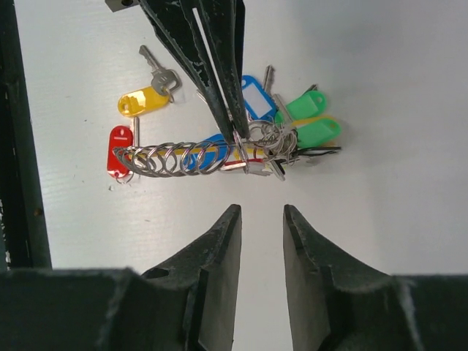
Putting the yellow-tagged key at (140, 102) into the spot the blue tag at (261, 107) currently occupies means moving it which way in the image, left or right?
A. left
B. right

B

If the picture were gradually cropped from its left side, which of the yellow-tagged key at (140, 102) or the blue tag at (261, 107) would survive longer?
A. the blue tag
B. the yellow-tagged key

A

